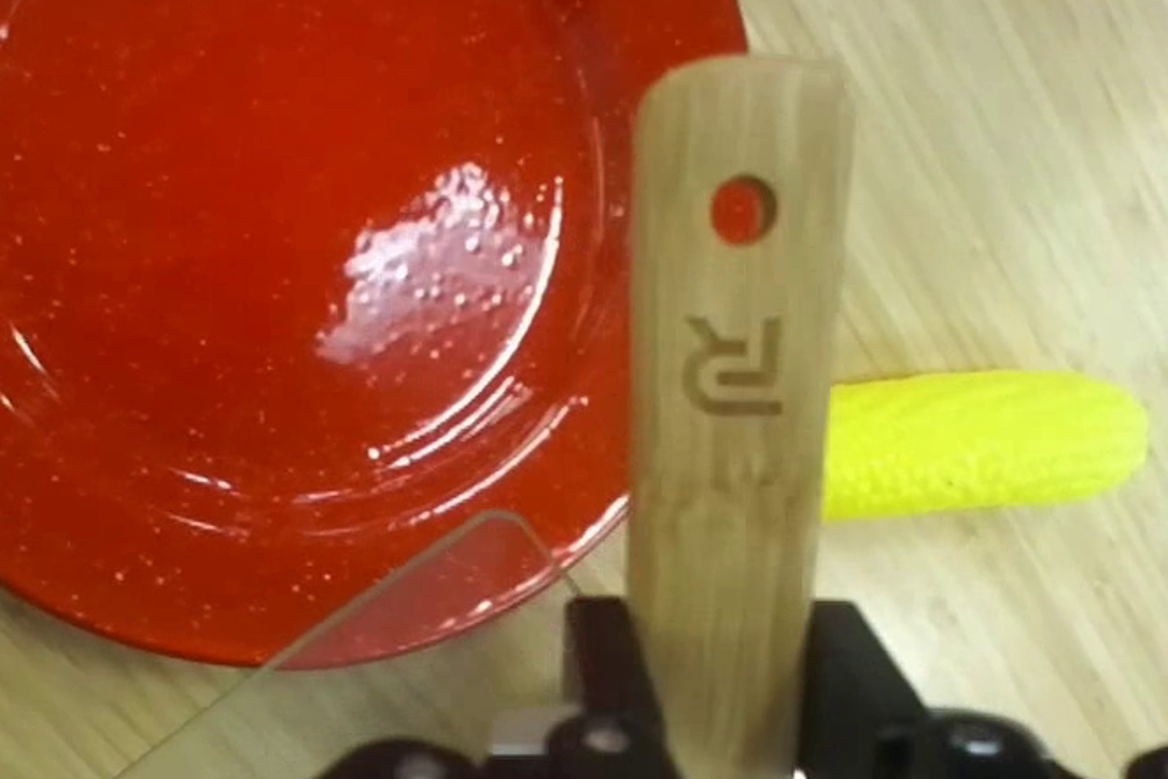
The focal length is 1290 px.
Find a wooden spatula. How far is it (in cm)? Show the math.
Position in the image: (746, 116)
Edge pixels: (632, 466), (820, 480)
Size in the image = √((820 − 632)² + (480 − 466)²) = 189 px
Physical size ≈ 2.2 cm
Distance from the camera = focal length × physical size ÷ size in the image = 1290 × 2.2 ÷ 189 = 15.0 cm
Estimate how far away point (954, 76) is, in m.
0.41
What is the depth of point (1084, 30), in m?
0.43
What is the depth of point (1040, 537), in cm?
46.0
